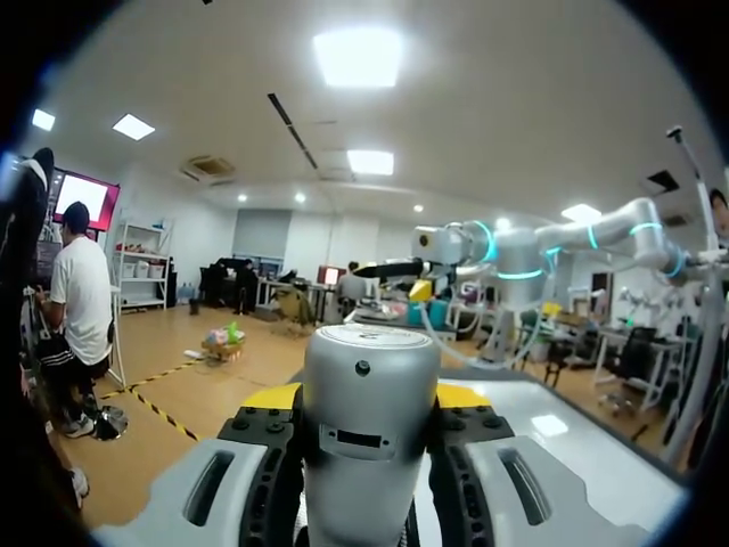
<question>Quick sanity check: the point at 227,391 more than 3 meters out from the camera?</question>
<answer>No</answer>
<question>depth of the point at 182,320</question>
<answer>Roughly 2.98 meters</answer>
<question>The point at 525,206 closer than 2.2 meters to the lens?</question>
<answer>No</answer>
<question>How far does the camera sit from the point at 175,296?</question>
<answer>Roughly 3.73 meters</answer>
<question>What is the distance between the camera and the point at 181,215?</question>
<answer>Roughly 3.66 meters</answer>
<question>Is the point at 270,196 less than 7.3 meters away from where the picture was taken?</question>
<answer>Yes</answer>
